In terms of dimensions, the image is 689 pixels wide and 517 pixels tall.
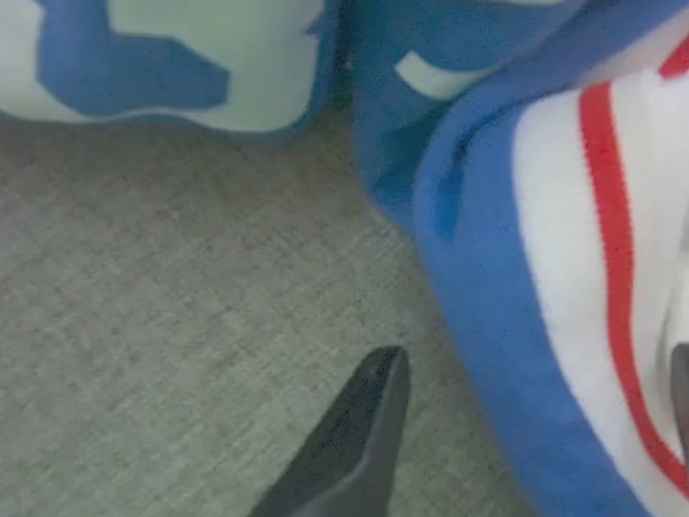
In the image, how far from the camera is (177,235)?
11.7cm

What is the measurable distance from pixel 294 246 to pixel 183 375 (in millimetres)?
26

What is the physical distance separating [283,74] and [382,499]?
0.059m

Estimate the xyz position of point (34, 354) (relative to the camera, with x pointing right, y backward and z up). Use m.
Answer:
(-0.045, -0.111, -0.015)

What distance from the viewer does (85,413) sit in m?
0.107

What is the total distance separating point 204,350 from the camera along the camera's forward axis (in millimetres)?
109

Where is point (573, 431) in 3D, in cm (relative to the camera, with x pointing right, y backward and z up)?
(3.1, -8.7, -2.4)

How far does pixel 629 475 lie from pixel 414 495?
0.032m

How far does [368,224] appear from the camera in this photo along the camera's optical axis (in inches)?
4.52

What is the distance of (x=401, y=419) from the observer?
0.312ft

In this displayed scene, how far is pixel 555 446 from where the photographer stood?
0.088 metres

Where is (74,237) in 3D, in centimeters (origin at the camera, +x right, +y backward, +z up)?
(-4.1, -11.8, 0.3)

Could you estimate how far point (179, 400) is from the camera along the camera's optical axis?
10.6 cm

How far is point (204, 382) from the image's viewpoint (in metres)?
0.107

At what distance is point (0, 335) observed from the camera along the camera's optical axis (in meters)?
0.113

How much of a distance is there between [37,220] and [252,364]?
0.042 meters
